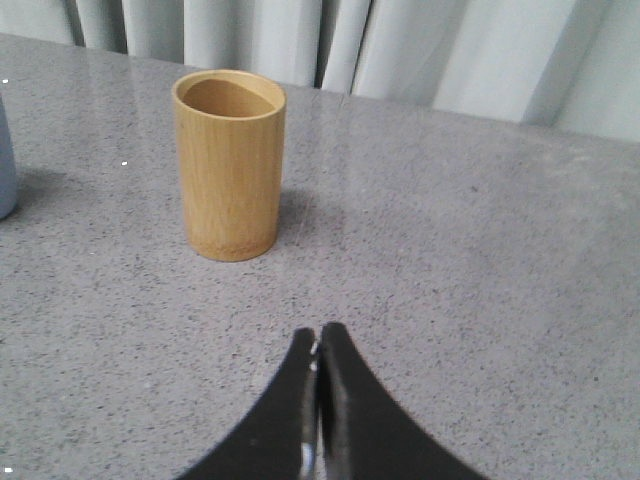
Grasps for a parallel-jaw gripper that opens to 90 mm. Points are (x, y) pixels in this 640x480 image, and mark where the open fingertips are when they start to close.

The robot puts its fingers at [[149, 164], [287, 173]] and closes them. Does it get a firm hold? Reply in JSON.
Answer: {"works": false, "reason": "slips"}

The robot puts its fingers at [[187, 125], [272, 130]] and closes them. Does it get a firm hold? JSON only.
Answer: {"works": false, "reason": "too_narrow"}

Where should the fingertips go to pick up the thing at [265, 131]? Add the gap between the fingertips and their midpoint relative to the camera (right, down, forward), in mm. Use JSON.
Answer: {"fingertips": [[168, 127], [290, 133]], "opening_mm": 90, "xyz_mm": [-64, -73, 369]}

